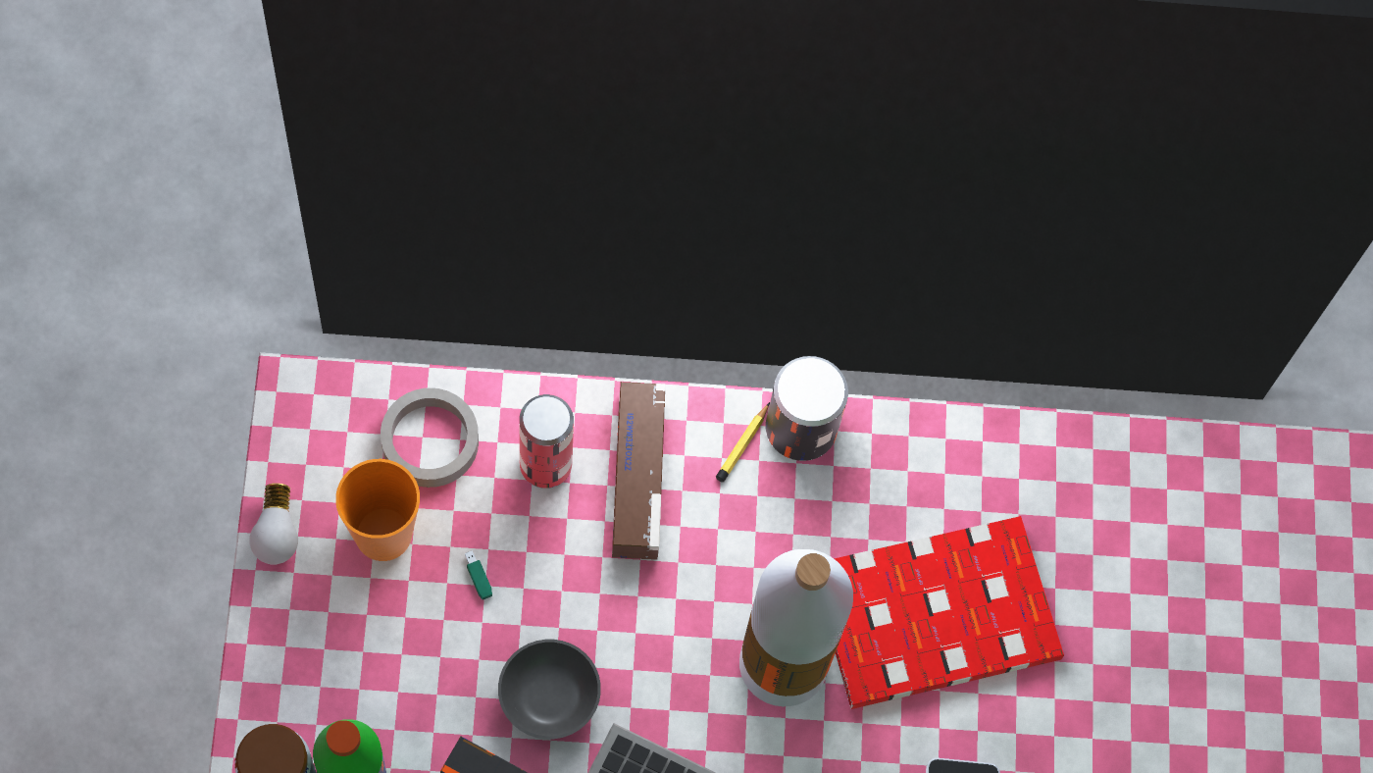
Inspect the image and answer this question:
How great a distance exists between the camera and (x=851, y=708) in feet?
8.915

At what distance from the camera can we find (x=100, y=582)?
3401 mm

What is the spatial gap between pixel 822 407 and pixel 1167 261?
654mm

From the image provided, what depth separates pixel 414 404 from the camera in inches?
110.04

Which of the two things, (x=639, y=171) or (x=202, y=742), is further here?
(x=202, y=742)

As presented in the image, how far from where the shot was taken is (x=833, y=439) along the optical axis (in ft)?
9.154

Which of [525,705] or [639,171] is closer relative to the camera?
[525,705]

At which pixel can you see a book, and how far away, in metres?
[943,613], 2.744 metres

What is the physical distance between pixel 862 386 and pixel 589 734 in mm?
972

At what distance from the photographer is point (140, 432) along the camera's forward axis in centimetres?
347.5

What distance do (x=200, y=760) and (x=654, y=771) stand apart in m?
0.862

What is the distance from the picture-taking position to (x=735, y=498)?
2.793 meters

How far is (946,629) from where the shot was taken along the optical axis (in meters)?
2.738

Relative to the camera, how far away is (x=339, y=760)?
2500mm

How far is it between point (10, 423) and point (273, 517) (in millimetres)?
878

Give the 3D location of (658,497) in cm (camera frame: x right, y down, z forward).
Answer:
(-2.8, 11.1, 274.5)

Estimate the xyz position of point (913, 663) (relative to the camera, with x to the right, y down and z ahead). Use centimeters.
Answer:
(22.4, 27.3, 272.3)

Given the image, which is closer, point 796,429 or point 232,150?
point 796,429
